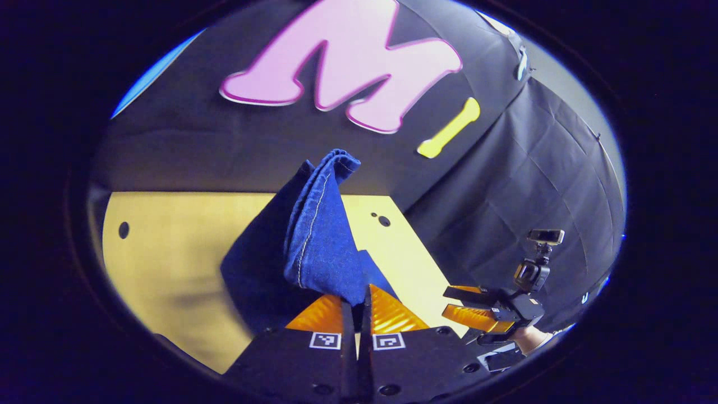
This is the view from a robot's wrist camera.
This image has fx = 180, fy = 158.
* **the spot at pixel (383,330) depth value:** 6.3 centimeters
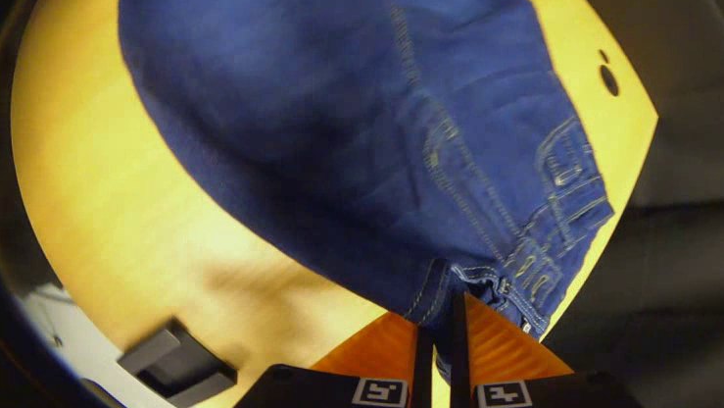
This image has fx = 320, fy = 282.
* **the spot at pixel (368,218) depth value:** 17.1 centimeters
